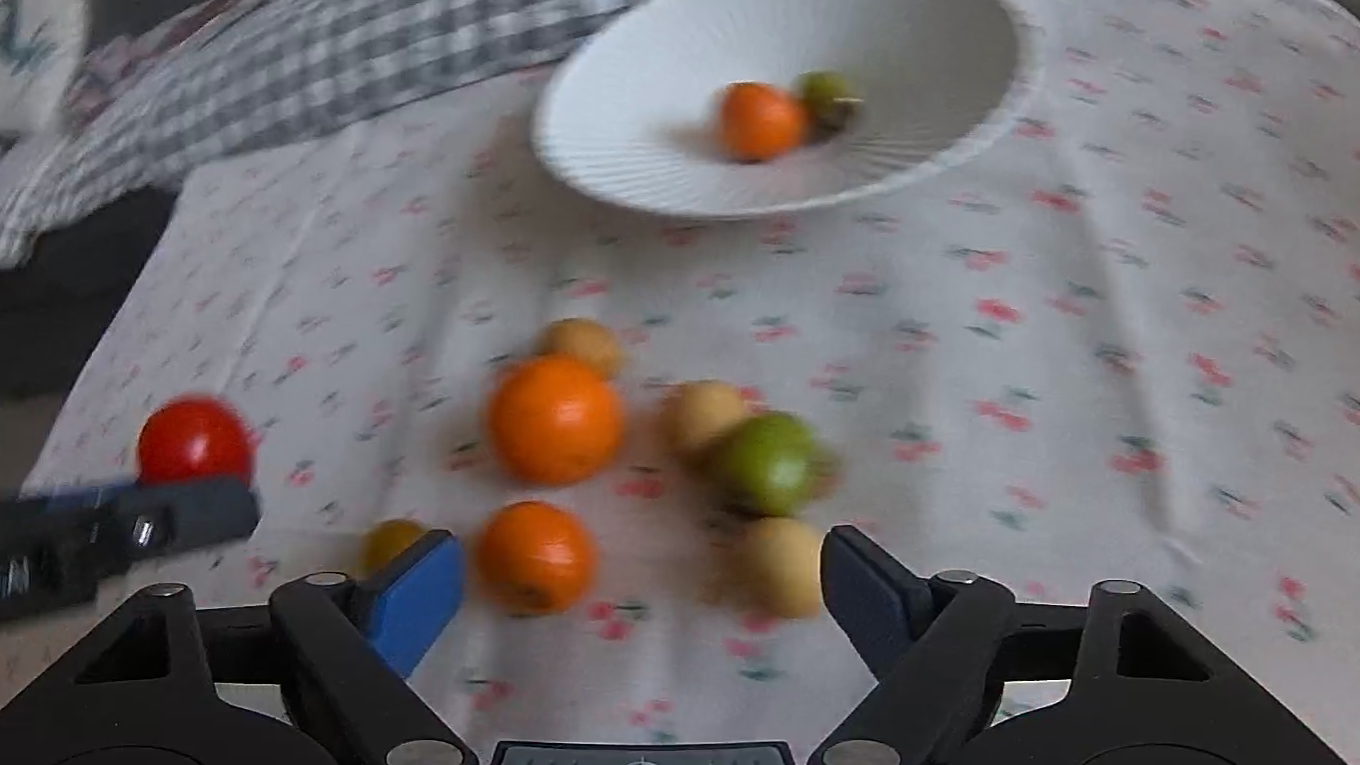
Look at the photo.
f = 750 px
**Question:** When the red tomato at (196, 435) is pulled away from the tan fruit at (585, 340), which side of the red tomato at (196, 435) goes first, left or right?
**Answer:** left

**Question:** If I stand where the camera is, which way do I move my hand to go from the tan fruit at (585, 340) to the red tomato at (196, 435), right or left?
**Answer:** left

